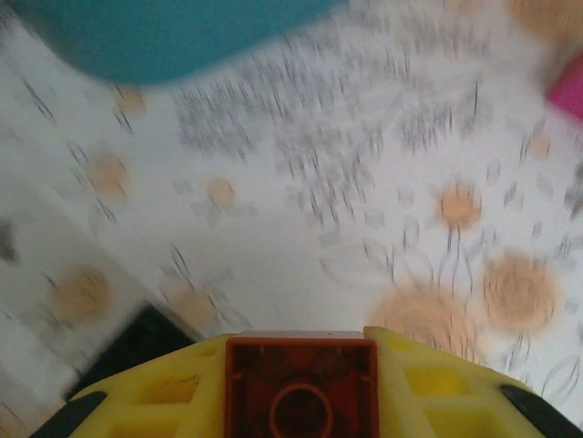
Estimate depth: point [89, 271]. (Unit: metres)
0.119

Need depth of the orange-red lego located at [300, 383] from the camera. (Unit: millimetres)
72

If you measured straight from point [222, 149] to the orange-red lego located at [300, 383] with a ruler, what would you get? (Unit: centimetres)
9.2

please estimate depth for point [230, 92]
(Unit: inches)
5.6

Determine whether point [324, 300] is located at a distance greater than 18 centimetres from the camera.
No

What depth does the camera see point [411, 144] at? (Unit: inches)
5.6

